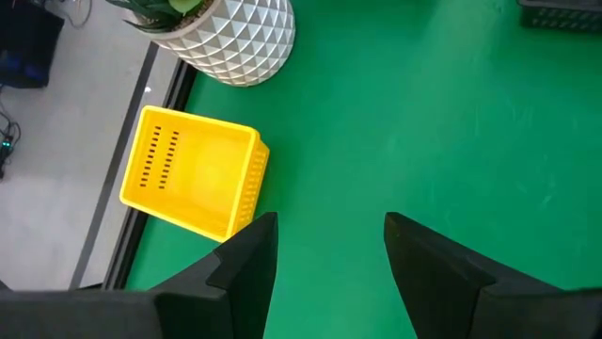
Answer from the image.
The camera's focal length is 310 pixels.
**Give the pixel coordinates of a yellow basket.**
(193, 179)

